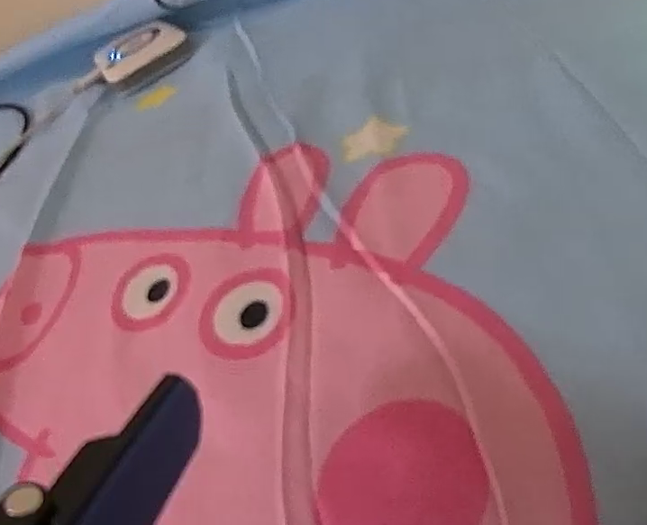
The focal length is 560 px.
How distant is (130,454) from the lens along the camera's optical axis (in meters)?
0.082

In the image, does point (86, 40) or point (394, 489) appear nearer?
point (394, 489)

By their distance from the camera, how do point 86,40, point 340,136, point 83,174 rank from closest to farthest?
point 340,136, point 83,174, point 86,40

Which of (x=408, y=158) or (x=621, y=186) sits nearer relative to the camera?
(x=621, y=186)

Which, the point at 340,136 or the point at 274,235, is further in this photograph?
the point at 340,136

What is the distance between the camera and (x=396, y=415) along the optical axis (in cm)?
13.6

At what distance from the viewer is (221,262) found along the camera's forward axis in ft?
0.632

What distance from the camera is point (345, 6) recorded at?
0.310 meters

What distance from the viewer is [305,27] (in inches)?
12.02

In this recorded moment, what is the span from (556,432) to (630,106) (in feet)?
0.445

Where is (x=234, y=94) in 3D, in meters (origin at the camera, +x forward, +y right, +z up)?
(0.272, -0.047, 0.084)

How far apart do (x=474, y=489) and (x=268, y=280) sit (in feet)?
0.307

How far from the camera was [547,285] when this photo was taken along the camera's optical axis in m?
0.147

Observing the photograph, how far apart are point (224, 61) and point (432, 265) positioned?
20.4 centimetres

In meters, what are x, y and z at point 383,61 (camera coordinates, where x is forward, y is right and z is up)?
(0.253, 0.027, 0.096)

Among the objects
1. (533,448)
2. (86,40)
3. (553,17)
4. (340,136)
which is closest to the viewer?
(533,448)

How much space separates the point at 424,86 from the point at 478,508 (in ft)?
0.574

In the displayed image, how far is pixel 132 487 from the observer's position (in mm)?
81

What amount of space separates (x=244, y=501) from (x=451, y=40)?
0.726ft

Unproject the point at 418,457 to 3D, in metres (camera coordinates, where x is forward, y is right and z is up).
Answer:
(0.127, 0.022, -0.047)

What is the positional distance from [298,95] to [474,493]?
195 mm

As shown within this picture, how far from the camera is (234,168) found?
22.7 centimetres

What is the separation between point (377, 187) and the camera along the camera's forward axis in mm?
193
